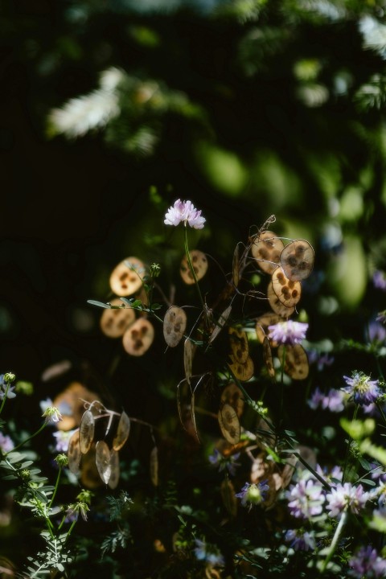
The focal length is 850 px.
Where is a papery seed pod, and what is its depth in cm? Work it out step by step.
Location: (74, 453)
Edge pixels: (74, 474), (76, 429)
Apparent span = √((76 − 74)² + (474 − 429)²) = 45 px
Physical span ≈ 3.6 cm
Depth = focal length × physical span ÷ apparent span = 850 × 3.6 ÷ 45 = 68.0 cm
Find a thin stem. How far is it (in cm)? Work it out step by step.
Location: (29, 438)
Edge pixels: (6, 455), (47, 423)
Apparent span = √((47 − 6)² + (455 − 423)²) = 52 px
Physical span ≈ 4.0 cm
Depth = focal length × physical span ÷ apparent span = 850 × 4.0 ÷ 52 = 65.4 cm
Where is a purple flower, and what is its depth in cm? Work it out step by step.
Location: (346, 499)
Edge pixels: (326, 507), (367, 492)
Apparent span = √((367 − 326)² + (507 − 492)²) = 44 px
Physical span ≈ 3.2 cm
Depth = focal length × physical span ÷ apparent span = 850 × 3.2 ÷ 44 = 61.8 cm
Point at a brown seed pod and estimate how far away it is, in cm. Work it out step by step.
Location: (267, 251)
Edge pixels: (267, 231), (267, 273)
Apparent span = 273 − 231 = 42 px
Physical span ≈ 3.4 cm
Depth = focal length × physical span ÷ apparent span = 850 × 3.4 ÷ 42 = 68.8 cm
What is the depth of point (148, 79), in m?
0.794
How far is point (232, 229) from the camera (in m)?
0.837
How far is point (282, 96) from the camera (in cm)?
87.9
